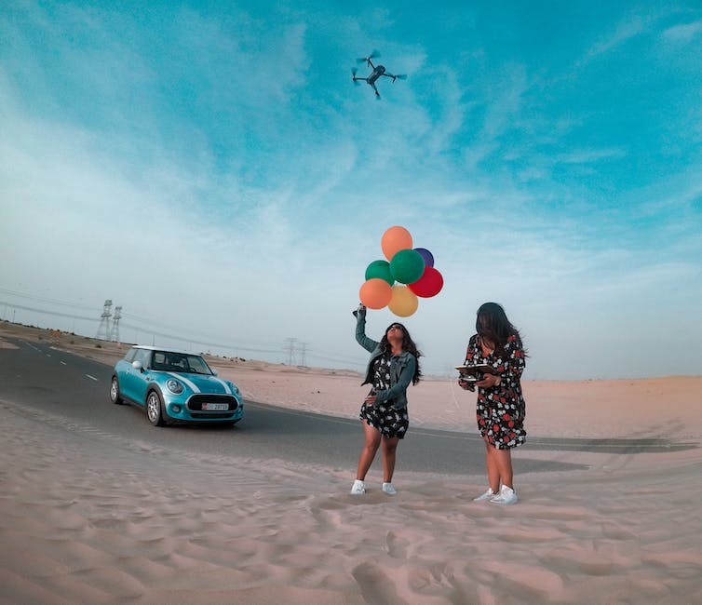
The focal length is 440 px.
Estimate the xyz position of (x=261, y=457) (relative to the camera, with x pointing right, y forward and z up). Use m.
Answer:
(-1.43, 7.04, -2.47)

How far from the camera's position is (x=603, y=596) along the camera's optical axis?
2.10 metres

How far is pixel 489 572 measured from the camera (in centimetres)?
238

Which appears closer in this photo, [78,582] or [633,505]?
[78,582]

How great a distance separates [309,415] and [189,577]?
11.8m

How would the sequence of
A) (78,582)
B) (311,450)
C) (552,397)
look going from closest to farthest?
(78,582) → (311,450) → (552,397)

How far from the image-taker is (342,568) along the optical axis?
8.04 feet

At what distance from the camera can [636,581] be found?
2.19 meters

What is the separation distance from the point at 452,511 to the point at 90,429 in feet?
23.5

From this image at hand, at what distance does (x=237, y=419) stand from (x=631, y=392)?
105 feet

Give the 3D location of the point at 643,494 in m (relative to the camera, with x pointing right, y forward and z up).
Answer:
(2.76, 4.16, -1.81)

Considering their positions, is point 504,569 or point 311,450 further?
point 311,450

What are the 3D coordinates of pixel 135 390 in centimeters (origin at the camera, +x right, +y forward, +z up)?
(-510, 1045, -208)

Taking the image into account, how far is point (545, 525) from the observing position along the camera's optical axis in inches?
126

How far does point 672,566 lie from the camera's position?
7.70 feet

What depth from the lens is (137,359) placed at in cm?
1084

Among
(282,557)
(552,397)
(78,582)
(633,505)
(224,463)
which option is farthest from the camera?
(552,397)

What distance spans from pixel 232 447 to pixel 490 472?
16.3 ft

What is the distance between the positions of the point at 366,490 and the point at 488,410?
5.38 ft

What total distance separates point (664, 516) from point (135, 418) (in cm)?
991

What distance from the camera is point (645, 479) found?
5629 millimetres

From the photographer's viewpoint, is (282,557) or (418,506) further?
(418,506)

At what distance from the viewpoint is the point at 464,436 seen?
11.6 m
